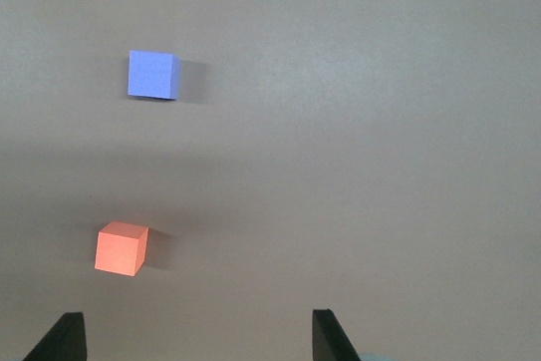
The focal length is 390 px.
### Measuring distance in pixels from the image's bottom edge, which of the orange block located at (121, 247) or the blue block located at (154, 71) is farther?
the blue block

### Trimming the image from the bottom edge upward, which of the blue block located at (154, 71) or the orange block located at (121, 247) stays visible longer?
the blue block

